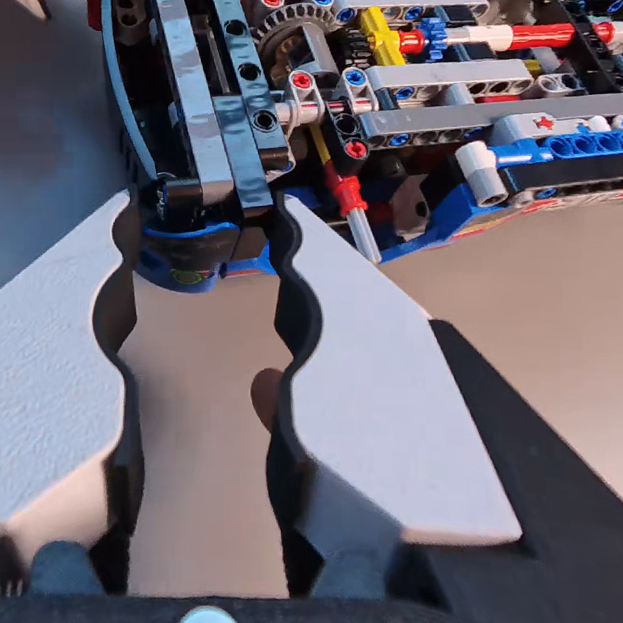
<question>Quick one: depth of the point at (437,475) in m? Digits only.</question>
<answer>0.07</answer>
<question>Find the depth of the point at (488,17). In m, please. Digits only.</question>
<answer>0.20</answer>
<question>Please give distance of the point at (488,17) from the point at (423,568). In m, please. Digits only.</question>
<answer>0.19</answer>
<question>Which is closer to where the photo was taken from, the point at (183,24) or the point at (423,568)?</question>
<answer>point at (423,568)</answer>
<question>More than 0.17 m between the camera and the point at (428,602)? Write 1 for yes and 0 for no.</question>
<answer>0</answer>
